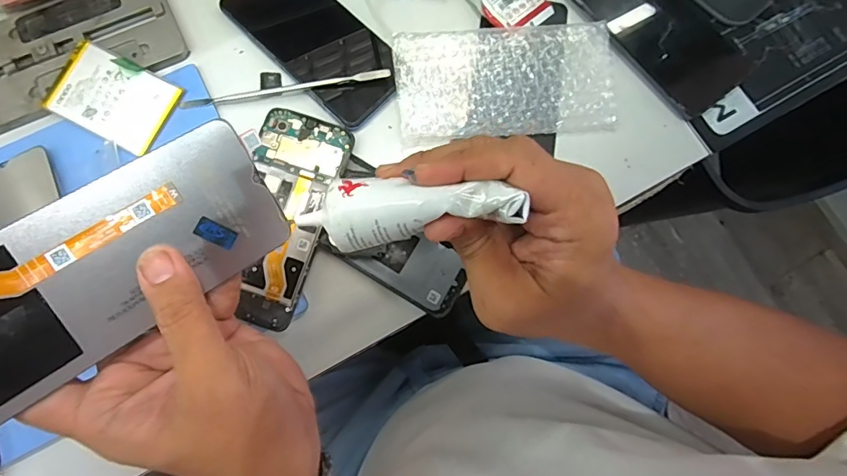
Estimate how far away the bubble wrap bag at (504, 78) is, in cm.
38.9
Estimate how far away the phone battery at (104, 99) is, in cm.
38.0
